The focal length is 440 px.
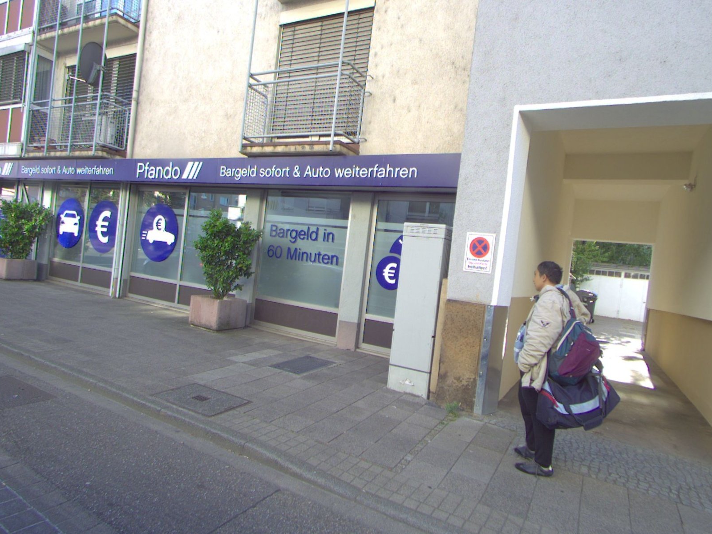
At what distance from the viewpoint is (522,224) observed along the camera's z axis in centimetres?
488

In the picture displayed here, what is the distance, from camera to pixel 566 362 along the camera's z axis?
3.03 metres

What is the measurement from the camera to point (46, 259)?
1137 cm

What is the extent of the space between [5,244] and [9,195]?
3.64 metres

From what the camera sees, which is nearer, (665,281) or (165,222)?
(165,222)

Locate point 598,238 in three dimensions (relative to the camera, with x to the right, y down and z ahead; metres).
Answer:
(7.29, -0.83, 13.10)

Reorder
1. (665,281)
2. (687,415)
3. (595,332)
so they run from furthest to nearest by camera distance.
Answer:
(665,281) > (687,415) > (595,332)

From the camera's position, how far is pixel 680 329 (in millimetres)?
7948

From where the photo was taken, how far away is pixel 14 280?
422 inches

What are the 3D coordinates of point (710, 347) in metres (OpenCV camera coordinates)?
(4.75, 1.04, 5.77)

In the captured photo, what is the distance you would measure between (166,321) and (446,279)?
5.30m

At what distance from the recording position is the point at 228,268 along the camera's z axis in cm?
758

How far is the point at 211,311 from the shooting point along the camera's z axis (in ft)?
23.6

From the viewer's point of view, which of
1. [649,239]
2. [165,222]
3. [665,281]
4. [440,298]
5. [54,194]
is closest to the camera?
[440,298]

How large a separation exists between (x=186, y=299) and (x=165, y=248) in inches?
48.8

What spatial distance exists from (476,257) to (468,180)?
0.80 m

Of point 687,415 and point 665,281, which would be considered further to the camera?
point 665,281

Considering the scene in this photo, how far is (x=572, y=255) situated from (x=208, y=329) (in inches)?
448

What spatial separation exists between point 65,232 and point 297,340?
7.65 meters

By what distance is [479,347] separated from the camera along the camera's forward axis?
4.52m

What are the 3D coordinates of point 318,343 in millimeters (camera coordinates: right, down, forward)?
(-612, 1204, 7190)

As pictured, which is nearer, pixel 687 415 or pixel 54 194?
pixel 687 415

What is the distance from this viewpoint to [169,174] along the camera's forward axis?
843 cm
